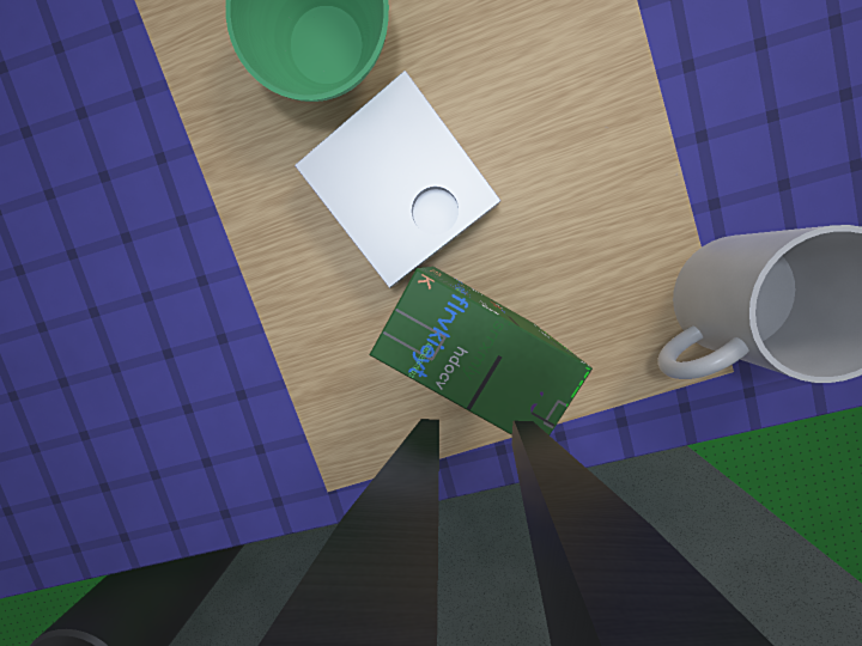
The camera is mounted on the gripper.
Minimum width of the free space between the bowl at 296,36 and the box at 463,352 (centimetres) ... 11.0 centimeters
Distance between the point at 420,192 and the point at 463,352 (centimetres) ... 13.6 centimeters
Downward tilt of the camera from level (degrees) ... 81 deg
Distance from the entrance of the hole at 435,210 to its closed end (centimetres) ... 1.1 centimeters
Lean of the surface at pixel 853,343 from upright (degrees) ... 0 deg
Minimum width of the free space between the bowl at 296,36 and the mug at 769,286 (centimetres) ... 23.0 centimeters
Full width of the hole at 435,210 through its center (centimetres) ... 3.0 centimeters
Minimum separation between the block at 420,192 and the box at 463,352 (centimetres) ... 0.6 centimeters
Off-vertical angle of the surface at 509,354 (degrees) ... 90 deg
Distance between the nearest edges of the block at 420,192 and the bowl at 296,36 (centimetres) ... 1.1 centimeters
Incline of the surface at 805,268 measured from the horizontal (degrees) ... 90 deg
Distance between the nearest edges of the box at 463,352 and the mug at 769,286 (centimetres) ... 7.3 centimeters
